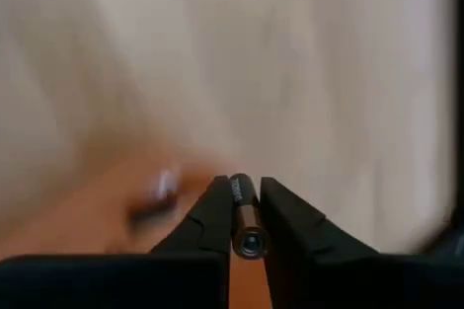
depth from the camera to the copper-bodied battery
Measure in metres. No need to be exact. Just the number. 0.08
